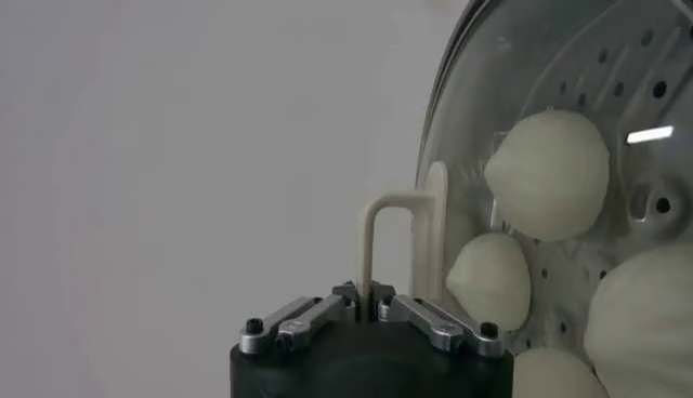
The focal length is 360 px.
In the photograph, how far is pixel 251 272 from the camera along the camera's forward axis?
53.7cm

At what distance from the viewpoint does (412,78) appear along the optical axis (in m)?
0.539

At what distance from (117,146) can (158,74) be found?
0.123 metres

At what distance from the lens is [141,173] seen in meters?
0.528

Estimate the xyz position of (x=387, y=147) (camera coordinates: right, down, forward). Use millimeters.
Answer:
(61, -86, 538)

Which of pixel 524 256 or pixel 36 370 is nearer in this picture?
pixel 524 256

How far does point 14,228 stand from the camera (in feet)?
1.718

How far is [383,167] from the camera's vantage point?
0.538 metres

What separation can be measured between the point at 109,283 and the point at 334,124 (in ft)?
1.353

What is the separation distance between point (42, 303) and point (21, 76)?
33.5 cm

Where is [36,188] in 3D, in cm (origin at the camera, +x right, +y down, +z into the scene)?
(-45.9, -2.4, 52.3)

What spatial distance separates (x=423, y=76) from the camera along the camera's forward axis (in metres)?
0.540

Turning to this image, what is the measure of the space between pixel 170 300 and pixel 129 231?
119mm

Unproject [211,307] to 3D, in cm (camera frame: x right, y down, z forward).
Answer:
(-20.3, 15.5, 53.6)

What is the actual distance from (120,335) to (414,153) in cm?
52.1

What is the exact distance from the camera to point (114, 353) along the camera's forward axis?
0.533 metres

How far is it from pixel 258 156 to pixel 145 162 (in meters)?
0.167

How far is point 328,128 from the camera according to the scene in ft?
1.757

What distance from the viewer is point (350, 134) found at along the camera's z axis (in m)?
0.537

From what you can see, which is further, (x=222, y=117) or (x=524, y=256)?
(x=222, y=117)
